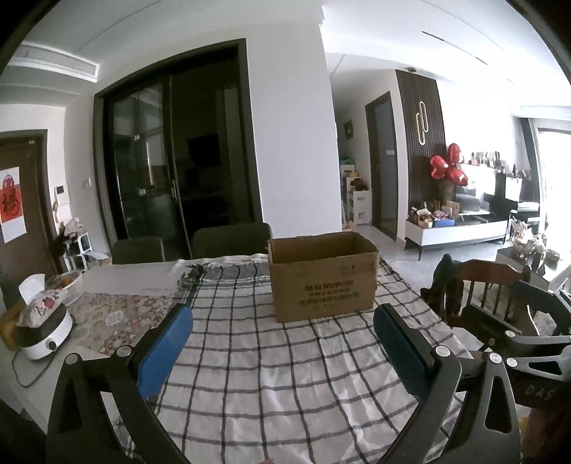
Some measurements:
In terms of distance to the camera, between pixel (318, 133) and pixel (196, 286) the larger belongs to pixel (318, 133).
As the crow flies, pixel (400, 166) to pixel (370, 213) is 4 ft.
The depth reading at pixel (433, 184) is 7 ft.
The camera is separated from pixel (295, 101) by 4 ft.
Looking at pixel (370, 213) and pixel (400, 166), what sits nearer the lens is pixel (400, 166).
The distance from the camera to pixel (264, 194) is 5 ft.
